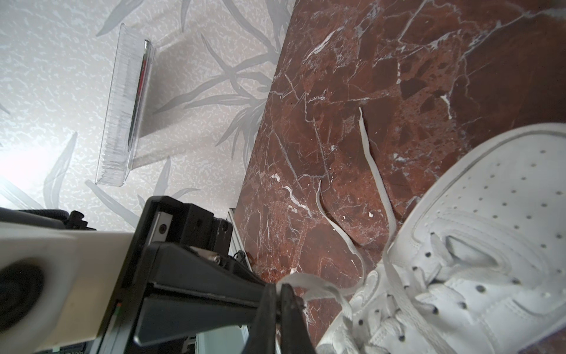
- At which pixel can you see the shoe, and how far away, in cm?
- <490, 245>, 11 cm
